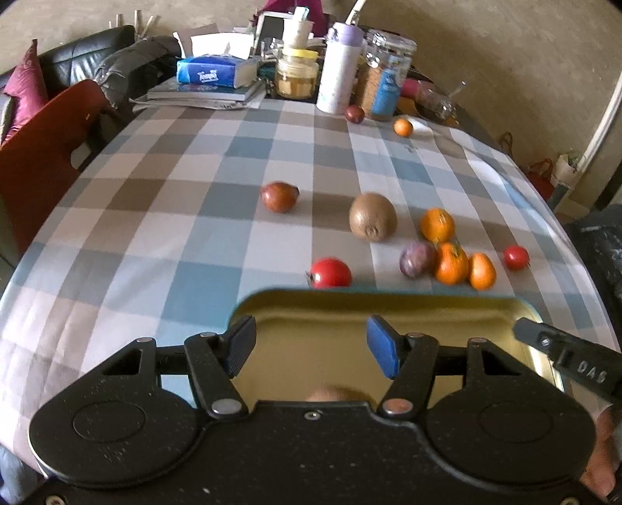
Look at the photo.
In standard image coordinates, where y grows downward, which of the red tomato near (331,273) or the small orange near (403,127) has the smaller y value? the small orange
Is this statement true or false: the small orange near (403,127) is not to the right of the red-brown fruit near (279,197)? false
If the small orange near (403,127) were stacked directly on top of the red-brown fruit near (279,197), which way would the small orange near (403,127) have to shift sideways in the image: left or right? left
